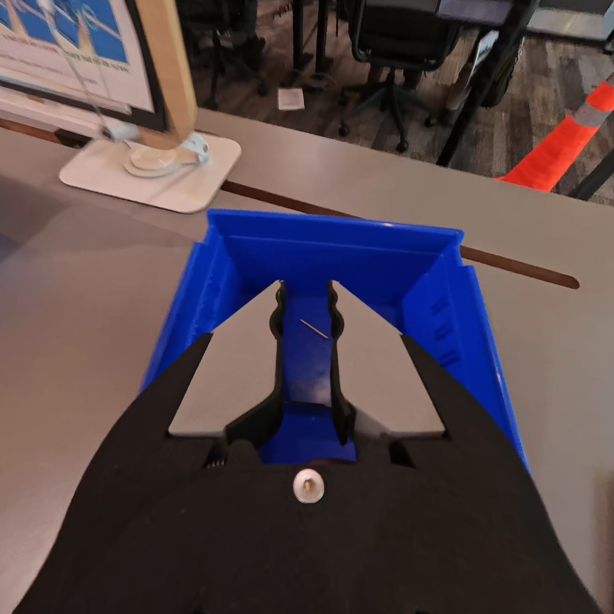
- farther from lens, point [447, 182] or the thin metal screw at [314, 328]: Point [447, 182]
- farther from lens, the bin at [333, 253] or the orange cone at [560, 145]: The orange cone
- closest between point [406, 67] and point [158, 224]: Point [158, 224]
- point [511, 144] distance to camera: 173.8 centimeters
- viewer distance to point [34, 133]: 42.4 centimeters
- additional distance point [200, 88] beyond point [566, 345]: 162.7 centimeters
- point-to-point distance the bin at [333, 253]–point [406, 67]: 174.9 centimeters
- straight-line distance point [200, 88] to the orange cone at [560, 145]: 223.1 centimeters
